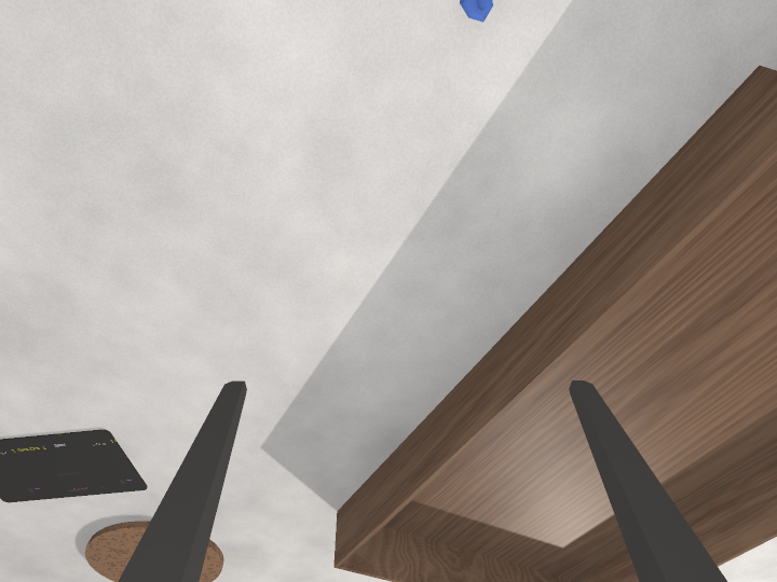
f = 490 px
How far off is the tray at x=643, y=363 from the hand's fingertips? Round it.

0.14 meters

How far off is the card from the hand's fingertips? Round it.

0.23 meters

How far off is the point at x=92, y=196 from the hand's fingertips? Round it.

0.13 meters

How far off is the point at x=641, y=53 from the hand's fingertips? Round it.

0.13 meters

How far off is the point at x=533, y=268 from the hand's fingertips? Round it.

0.09 meters

